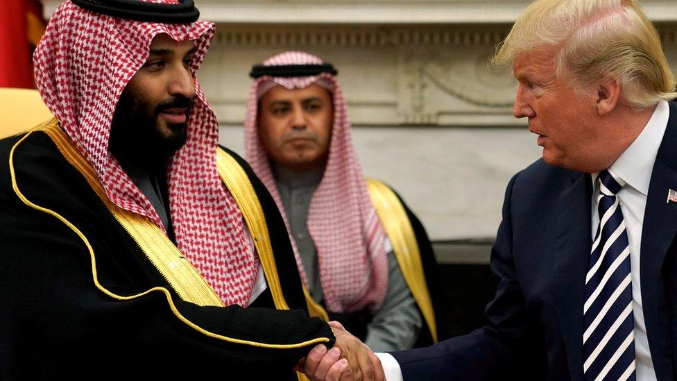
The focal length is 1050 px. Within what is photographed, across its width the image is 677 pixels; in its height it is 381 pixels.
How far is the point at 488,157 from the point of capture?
540cm

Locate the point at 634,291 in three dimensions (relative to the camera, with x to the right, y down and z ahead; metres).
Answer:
(0.75, 0.26, 2.66)

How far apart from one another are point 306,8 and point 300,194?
1.01m

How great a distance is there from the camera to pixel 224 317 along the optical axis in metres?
2.74

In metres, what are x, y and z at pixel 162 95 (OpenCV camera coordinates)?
(-0.50, -0.27, 2.95)

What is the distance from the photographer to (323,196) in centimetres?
463

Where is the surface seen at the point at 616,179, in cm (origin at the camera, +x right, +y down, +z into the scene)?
(72, -3, 271)

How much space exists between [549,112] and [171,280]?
3.62ft

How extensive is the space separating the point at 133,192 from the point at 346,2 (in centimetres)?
246

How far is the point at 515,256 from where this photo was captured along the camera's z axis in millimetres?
2961

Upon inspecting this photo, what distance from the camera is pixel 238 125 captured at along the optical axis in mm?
5492

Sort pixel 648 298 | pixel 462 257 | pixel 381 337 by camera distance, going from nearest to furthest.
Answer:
1. pixel 648 298
2. pixel 381 337
3. pixel 462 257

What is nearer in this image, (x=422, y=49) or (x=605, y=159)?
(x=605, y=159)

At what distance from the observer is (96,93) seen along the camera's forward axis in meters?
2.87

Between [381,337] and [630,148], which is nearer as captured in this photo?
[630,148]

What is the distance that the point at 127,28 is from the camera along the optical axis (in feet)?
9.42

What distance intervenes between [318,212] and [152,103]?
175 centimetres

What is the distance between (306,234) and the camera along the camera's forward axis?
4578 millimetres

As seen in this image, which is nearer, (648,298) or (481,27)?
(648,298)

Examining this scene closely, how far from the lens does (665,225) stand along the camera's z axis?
2586 millimetres

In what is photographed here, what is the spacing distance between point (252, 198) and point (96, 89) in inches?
24.2

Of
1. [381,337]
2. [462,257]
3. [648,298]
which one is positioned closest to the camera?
[648,298]

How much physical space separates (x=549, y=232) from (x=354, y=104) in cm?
263
